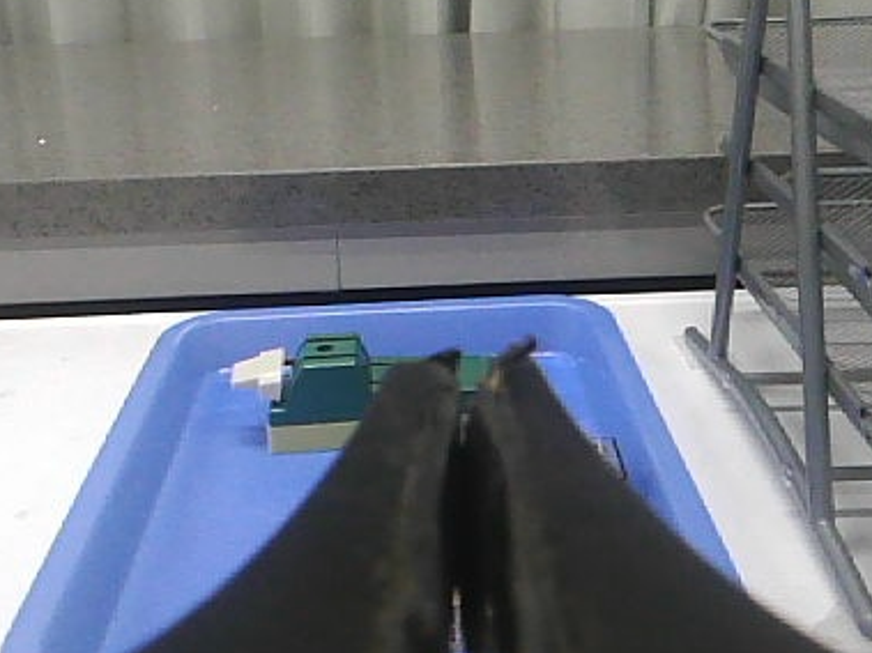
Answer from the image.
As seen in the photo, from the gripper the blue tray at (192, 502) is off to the left.
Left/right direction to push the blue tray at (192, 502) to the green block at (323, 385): right.
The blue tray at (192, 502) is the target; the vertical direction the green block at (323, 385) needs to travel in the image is down.
